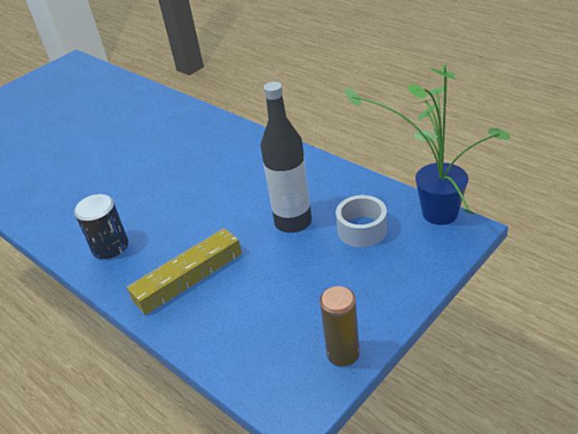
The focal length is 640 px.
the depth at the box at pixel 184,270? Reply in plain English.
I'd estimate 1.152 metres.
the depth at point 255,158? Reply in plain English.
I'd estimate 1.454 metres.
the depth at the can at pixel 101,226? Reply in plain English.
I'd estimate 1.200 metres.
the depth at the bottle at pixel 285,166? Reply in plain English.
I'd estimate 1.146 metres.
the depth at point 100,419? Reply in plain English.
I'd estimate 1.826 metres.
